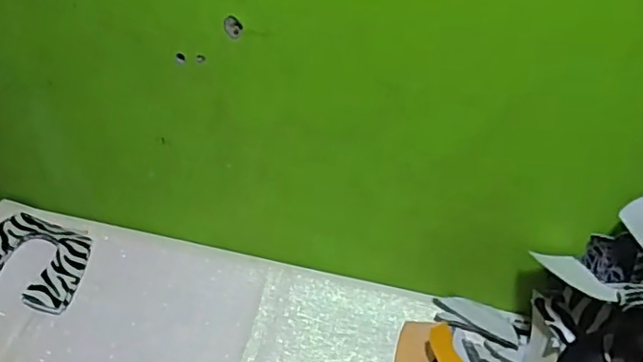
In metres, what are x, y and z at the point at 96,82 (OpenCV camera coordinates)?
(-0.276, -0.121, 0.711)

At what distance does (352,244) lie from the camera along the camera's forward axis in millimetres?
787

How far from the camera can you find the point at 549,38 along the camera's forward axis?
1.954 feet

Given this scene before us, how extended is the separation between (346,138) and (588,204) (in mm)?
274

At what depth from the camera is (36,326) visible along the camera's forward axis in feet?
2.313

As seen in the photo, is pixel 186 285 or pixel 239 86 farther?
pixel 186 285

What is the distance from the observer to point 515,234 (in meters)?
0.719

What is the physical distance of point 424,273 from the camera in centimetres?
79.2

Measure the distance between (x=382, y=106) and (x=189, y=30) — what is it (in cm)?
22.6

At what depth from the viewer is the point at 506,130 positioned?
655 mm

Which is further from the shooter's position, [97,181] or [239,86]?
[97,181]

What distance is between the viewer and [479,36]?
0.606 meters

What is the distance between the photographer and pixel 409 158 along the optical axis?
2.273ft

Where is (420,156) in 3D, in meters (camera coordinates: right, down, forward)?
(0.111, -0.028, 0.690)

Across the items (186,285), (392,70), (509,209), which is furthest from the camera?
(186,285)

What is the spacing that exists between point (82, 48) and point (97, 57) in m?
0.019

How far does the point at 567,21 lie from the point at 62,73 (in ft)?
1.846

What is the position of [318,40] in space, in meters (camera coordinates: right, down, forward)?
(-0.005, -0.145, 0.626)

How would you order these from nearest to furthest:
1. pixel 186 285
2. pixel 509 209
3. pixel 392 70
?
1. pixel 392 70
2. pixel 509 209
3. pixel 186 285

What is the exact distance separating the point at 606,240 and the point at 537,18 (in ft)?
0.913

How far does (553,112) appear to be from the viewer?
63.5 centimetres

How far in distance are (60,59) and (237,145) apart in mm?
237

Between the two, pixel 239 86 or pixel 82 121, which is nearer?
pixel 239 86
